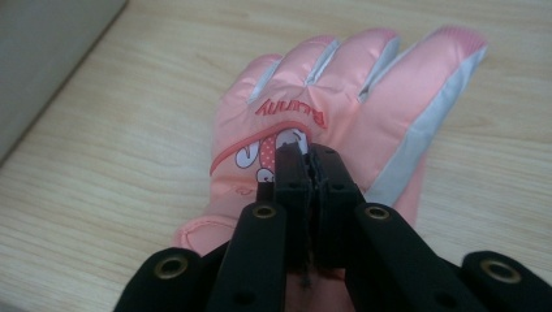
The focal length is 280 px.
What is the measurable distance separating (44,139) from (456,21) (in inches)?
13.49

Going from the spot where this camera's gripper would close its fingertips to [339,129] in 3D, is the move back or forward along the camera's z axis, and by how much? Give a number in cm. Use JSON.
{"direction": "forward", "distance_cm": 1.9}

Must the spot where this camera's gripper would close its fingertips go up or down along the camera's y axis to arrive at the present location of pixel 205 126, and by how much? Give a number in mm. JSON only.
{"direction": "up", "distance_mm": 27}

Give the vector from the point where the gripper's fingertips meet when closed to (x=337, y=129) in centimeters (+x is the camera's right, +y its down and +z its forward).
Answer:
(2.0, -1.9, 1.9)

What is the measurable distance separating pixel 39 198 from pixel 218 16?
0.648 ft

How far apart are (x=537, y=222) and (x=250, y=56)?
0.223 metres

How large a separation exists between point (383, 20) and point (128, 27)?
22.6 centimetres

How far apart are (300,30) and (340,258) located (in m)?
0.214

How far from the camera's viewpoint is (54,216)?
0.570 feet

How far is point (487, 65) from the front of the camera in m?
0.223

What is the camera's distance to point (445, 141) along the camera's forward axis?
0.633 feet

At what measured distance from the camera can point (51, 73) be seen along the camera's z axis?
20.5 centimetres

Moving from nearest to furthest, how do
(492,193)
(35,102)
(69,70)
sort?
(492,193) < (35,102) < (69,70)

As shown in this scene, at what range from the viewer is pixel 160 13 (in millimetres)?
257

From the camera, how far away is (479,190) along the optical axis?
0.580 feet

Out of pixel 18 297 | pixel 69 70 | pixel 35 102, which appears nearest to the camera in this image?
pixel 18 297

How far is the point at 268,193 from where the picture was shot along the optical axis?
9.1cm

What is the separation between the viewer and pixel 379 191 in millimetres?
123

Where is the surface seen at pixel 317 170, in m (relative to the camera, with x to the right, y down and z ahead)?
(0.013, 0.005, 0.092)

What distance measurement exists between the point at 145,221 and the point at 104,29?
0.181 meters

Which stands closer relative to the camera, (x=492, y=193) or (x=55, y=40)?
(x=492, y=193)

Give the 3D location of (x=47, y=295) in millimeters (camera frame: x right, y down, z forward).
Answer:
(-125, 77, 154)

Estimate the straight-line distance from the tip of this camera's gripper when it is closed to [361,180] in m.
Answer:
0.029

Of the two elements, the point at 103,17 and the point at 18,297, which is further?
the point at 103,17

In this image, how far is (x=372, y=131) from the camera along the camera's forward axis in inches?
4.90

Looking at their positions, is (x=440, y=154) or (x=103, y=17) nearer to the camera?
(x=440, y=154)

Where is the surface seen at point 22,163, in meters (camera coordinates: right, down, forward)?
(-0.171, 0.005, 0.190)
